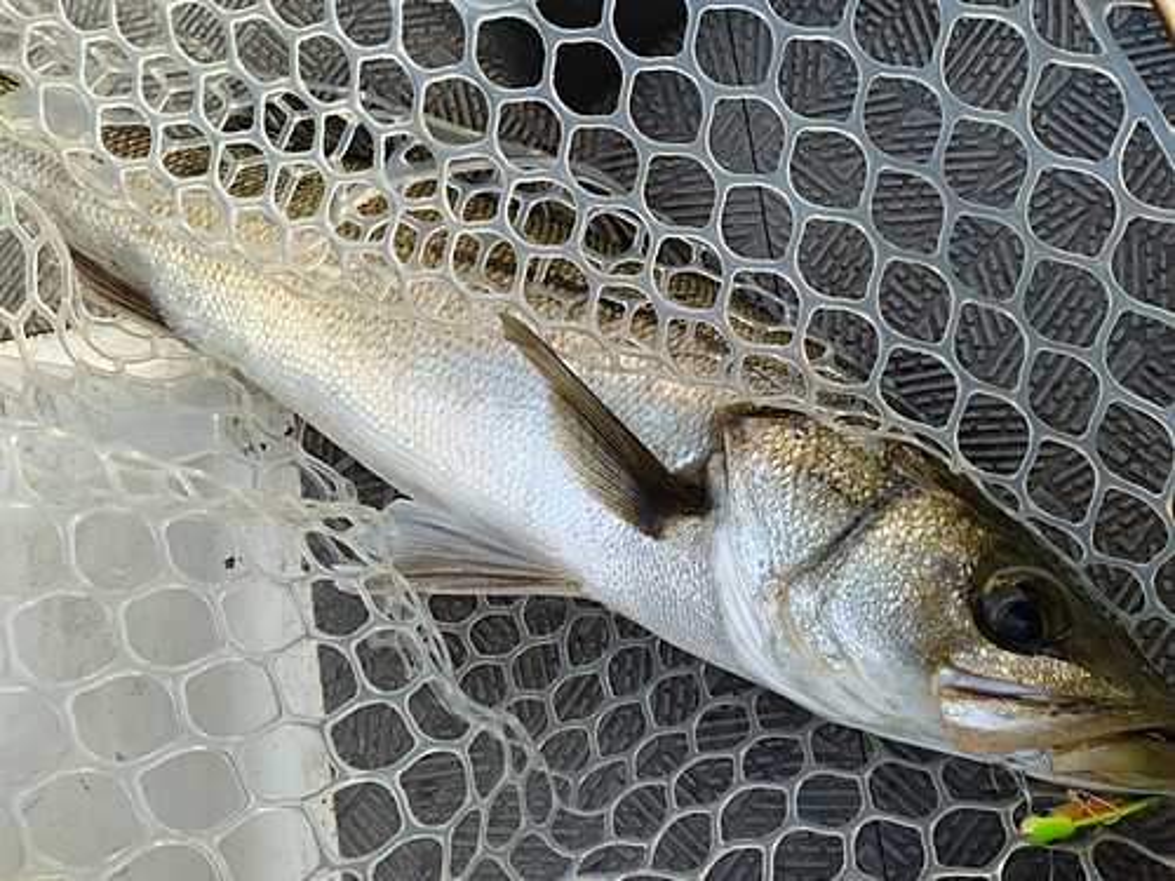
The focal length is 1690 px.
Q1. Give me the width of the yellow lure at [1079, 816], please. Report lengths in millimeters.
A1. 12 mm

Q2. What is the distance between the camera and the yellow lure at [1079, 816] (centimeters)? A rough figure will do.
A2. 53 cm

